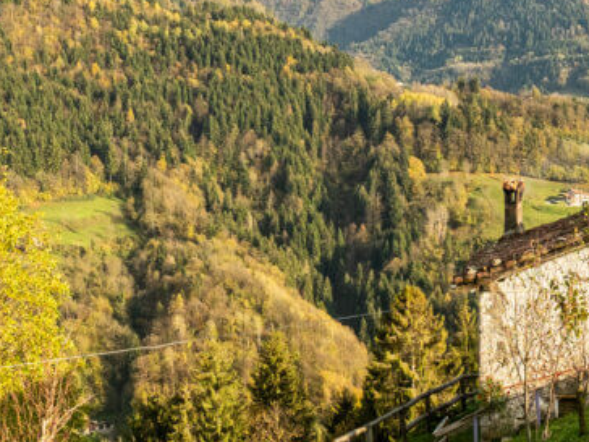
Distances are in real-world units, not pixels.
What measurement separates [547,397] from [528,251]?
3668 mm

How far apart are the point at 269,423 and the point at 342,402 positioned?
9.27 meters

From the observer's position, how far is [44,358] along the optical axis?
78.2 feet

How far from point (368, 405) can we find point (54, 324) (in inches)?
1543

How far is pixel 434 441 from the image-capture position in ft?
79.7

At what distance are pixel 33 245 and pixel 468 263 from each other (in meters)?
13.1

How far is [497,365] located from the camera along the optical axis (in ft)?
70.3

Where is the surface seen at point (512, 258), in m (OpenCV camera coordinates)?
(5.66, 0.96, 21.06)

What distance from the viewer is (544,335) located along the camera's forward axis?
16825 millimetres

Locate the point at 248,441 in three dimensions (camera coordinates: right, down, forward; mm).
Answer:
(-2681, 13889, 53940)

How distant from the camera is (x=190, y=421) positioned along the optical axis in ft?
193

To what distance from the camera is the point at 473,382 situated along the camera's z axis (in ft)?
93.2

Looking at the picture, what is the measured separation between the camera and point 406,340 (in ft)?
204

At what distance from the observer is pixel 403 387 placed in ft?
199

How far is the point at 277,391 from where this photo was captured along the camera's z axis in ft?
194

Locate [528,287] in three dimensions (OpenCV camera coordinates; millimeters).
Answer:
(5996, 1686, 20754)
